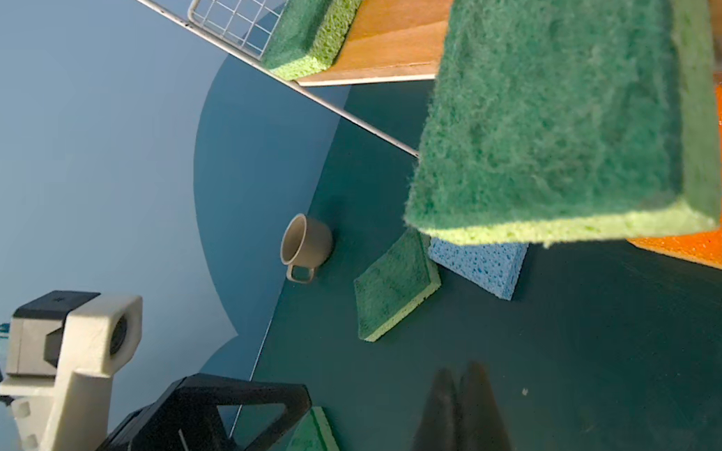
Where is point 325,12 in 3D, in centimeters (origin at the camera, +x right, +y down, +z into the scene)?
(-2.0, -11.1, 25.5)

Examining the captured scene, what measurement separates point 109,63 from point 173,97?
3.57 inches

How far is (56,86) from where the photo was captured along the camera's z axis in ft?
2.296

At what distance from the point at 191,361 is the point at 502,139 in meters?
0.812

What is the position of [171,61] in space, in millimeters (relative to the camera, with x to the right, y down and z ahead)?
(-286, -241, 758)

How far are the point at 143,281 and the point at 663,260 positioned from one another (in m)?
0.710

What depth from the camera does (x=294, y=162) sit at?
86.7cm

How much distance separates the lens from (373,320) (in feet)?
1.838

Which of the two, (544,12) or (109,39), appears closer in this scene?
(544,12)

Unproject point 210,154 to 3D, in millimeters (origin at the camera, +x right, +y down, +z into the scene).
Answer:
(-234, -114, 804)

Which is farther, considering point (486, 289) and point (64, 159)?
point (64, 159)

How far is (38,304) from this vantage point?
0.282 meters

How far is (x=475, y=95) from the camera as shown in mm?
117

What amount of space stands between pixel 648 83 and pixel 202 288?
81.3cm

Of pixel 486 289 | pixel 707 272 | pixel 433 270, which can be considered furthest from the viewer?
pixel 433 270

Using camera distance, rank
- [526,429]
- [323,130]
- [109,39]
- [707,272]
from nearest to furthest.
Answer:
[707,272] < [526,429] < [109,39] < [323,130]

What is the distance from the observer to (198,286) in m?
0.824

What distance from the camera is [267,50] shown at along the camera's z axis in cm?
30.7

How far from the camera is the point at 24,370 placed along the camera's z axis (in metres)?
0.282

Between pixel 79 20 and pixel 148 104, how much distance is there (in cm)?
13.5

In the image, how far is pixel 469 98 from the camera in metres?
0.120

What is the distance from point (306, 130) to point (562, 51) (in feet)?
2.619

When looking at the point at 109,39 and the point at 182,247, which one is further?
the point at 182,247
